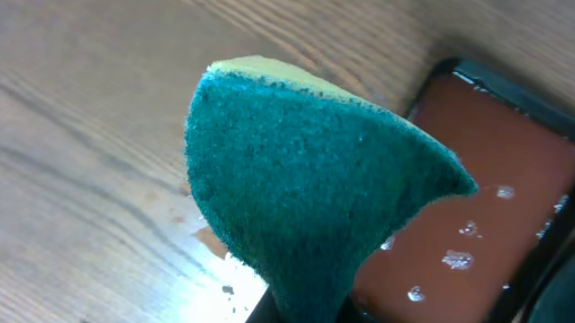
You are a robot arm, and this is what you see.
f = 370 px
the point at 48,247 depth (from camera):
44.2 cm
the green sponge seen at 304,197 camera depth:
6.6 cm
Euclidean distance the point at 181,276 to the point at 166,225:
6.0 cm
